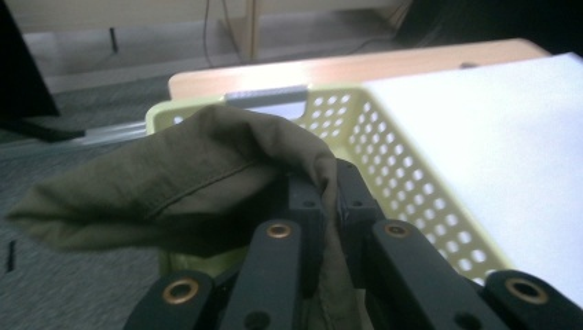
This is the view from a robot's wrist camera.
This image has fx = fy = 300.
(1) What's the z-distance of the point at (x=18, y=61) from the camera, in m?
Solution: Somewhere near 0.864m.
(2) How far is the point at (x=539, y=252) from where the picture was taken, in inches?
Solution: Depth: 12.0in.
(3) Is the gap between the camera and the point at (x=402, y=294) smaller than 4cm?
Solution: No
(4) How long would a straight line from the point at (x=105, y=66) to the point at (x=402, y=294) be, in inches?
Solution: I get 65.5in.
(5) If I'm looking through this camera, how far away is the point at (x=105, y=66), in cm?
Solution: I'd say 137.7cm.
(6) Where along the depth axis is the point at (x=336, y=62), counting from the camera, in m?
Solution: 0.510m.
